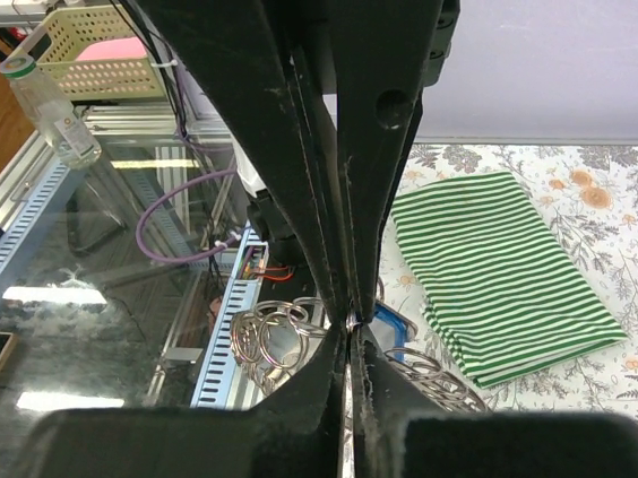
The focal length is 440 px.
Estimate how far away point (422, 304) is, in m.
0.536
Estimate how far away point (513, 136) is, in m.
0.746
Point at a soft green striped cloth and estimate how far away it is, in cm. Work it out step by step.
Pixel: (511, 307)
Edges: (428, 186), (551, 363)
Size in the image = sqrt((551 - 428)^2 + (363 - 186)^2) = 216 px
Physical size: about 27.7 cm
Distance = focal length * physical size / size in the image = 440 * 27.7 / 216 = 56.4 cm
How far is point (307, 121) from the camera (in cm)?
9.7
